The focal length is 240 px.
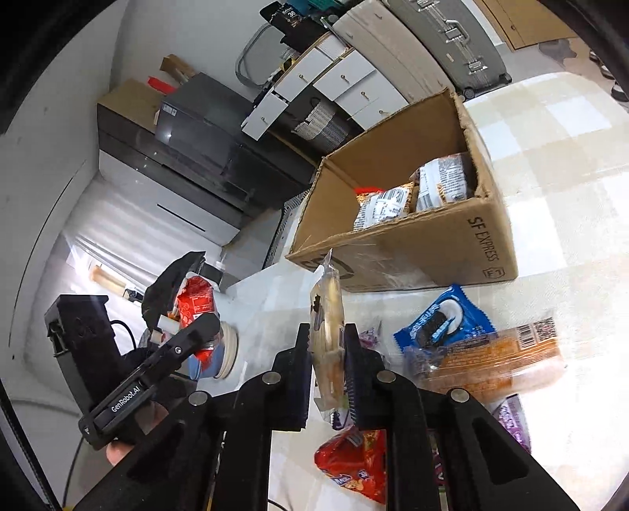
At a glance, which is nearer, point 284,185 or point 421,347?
point 421,347

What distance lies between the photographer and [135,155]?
77.16 inches

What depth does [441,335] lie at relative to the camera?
0.18 metres

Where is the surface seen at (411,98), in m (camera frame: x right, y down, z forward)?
(0.522, -1.064, 1.124)

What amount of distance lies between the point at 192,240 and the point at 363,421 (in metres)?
3.80

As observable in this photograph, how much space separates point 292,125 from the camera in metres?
1.61

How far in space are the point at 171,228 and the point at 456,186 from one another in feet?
12.33

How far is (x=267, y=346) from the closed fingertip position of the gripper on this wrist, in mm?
352

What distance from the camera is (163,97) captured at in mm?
1474

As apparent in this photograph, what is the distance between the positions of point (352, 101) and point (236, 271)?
2153mm

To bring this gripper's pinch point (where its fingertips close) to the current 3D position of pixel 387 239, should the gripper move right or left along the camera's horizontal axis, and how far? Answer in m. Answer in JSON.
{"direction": "right", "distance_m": 0.044}

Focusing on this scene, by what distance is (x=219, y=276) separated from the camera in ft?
6.13

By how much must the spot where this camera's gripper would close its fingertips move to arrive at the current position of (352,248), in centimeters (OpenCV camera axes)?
(2.1, -5.6, 7.2)

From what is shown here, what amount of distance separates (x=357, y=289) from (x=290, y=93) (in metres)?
1.54

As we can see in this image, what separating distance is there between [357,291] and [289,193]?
207.0 cm

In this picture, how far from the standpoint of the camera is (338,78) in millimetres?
1111

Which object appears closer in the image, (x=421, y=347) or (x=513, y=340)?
(x=513, y=340)

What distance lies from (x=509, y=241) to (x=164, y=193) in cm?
355.8

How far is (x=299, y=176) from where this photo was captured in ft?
6.57

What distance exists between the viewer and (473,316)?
0.561 ft

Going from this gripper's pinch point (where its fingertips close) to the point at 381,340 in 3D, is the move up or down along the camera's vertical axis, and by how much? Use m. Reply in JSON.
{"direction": "down", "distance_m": 0.041}

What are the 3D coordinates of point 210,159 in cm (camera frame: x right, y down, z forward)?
(-111.1, -109.2, 195.5)

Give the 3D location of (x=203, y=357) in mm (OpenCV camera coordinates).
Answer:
(-108, 76, 185)

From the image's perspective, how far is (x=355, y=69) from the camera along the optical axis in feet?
3.38

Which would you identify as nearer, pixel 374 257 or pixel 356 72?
pixel 374 257

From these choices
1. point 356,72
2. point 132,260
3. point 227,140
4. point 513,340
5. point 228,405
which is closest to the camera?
point 228,405

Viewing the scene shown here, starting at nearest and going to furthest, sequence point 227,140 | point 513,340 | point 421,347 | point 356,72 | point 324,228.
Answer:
point 513,340, point 421,347, point 324,228, point 356,72, point 227,140
